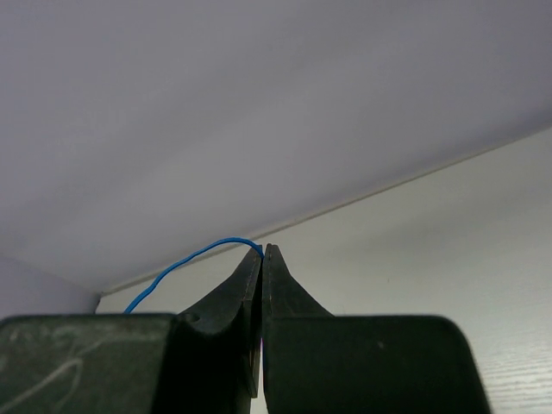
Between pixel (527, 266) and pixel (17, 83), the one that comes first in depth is pixel (527, 266).
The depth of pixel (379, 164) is 50.1 cm.
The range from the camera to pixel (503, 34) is 35.3 cm.
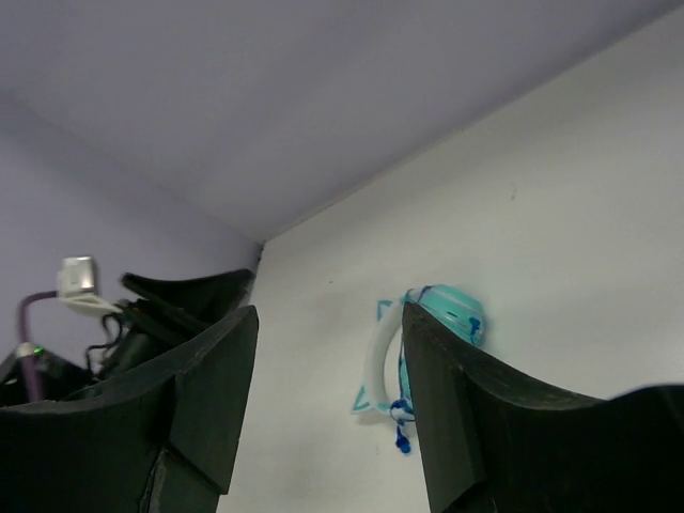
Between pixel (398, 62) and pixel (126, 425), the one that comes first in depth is pixel (126, 425).
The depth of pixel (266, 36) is 64.2 cm.
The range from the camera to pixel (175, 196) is 99.4 cm.
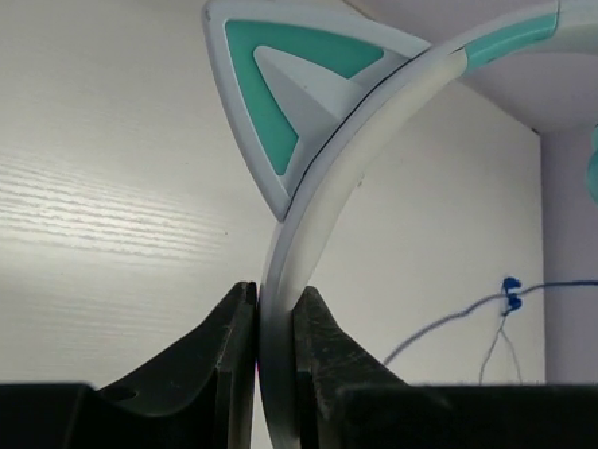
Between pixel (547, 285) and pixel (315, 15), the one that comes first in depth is pixel (315, 15).
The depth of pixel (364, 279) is 53.8 cm.
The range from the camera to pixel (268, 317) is 12.5 cm.
